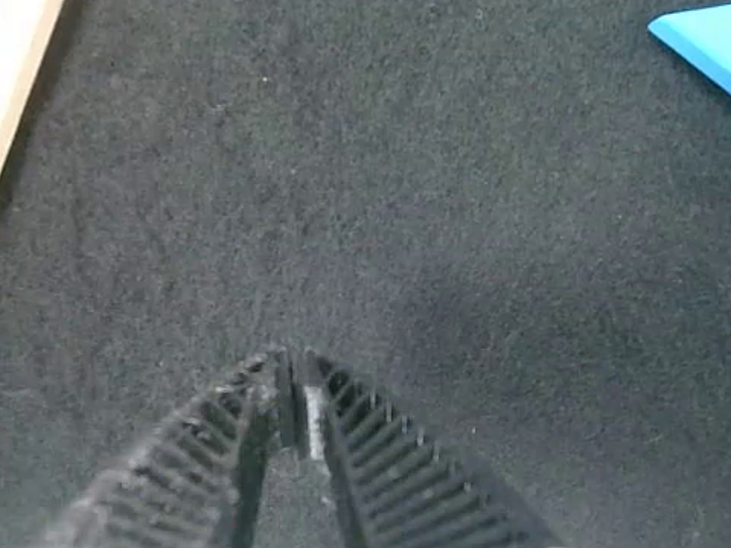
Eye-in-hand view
The estimated depth of pixel (241, 542) from the camera is 3.7 inches.
Along the camera's viewing axis, pixel (22, 503) is 6.6 inches out.
Between pixel (389, 332) and pixel (442, 512), the more distant from the lens is pixel (389, 332).
The depth of pixel (716, 318) is 7.3 inches.
